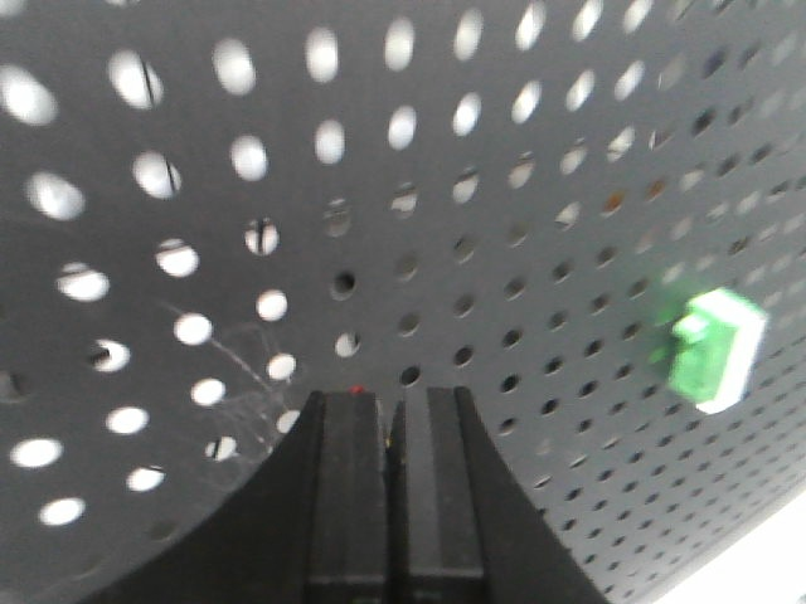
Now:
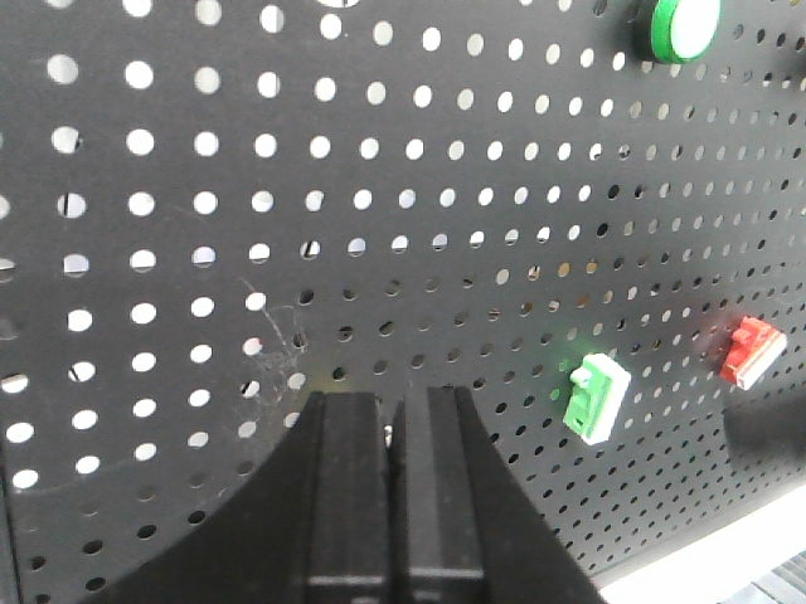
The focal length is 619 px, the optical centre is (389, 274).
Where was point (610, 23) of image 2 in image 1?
out of view
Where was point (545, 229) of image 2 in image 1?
[619, 140]
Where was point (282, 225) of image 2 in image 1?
[213, 211]
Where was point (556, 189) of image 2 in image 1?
[626, 78]
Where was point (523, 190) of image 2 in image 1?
[578, 88]
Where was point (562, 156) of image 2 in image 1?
[630, 25]
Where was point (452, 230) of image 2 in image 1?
[482, 167]
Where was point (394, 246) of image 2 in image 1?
[397, 206]
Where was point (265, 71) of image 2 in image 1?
out of view
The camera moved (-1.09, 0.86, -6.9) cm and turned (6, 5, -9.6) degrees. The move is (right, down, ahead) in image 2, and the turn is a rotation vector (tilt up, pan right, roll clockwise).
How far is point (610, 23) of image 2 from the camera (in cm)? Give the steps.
In image 1: out of view, so can't triangulate
Depth by eye ≈ 21.8 cm
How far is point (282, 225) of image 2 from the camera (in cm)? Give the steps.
In image 1: (213, 211)
Lens distortion: small
Corrected for the turn = (213, 211) rotated by (-6, -5, 9.6) degrees = (163, 241)
Disparity in x = 163 − 282 = -119 px
Pixels from centre = 163 − 389 = -226 px
Depth = (focal length × move right − pixels from centre × move ahead) / disparity = (619 × (-1.09) − (-226) × (-6.9)) / (-119) = (-674.71 − 1559.4) / (-119) = -2234.11 / (-119) = 18.8 cm
